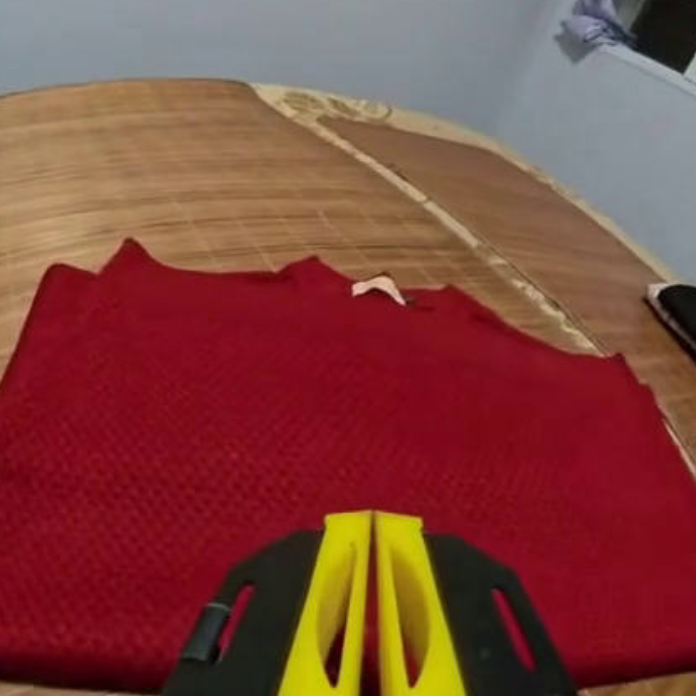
In camera coordinates, the point at column 234, row 353 has a depth of 15 inches.
In camera coordinates, the point at column 78, row 503 has a depth of 9 inches.
In camera coordinates, the point at column 160, row 286 has a depth of 17 inches.
